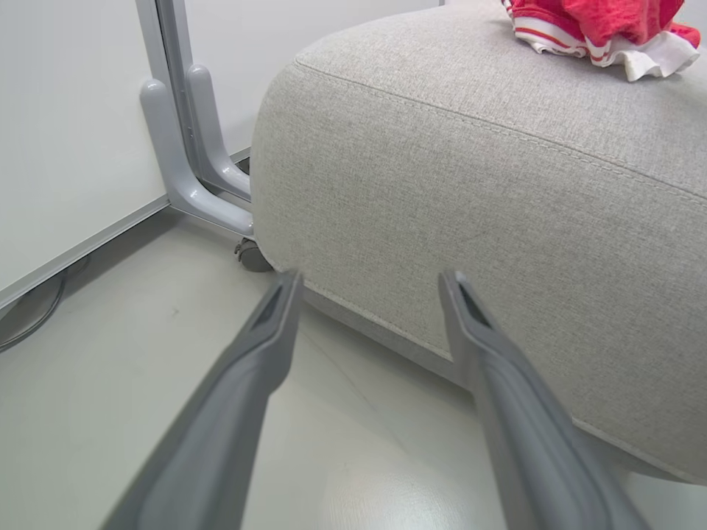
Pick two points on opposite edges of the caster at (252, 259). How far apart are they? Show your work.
Real size ≈ 5.4 cm
Edges: (240, 241), (260, 272)
Size in the image = sqrt((260 - 240)^2 + (272 - 241)^2) = 37 px
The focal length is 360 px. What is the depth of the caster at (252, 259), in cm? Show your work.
Distance = focal length * real size / size in the image = 360 * 5.4 / 37 = 52.5 cm
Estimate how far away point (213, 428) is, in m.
0.062
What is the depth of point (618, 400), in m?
0.277
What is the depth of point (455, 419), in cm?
43.0
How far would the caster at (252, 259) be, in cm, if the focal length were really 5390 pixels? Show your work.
Distance = focal length * real size / size in the image = 5390 * 5.4 / 37 = 786.6 cm
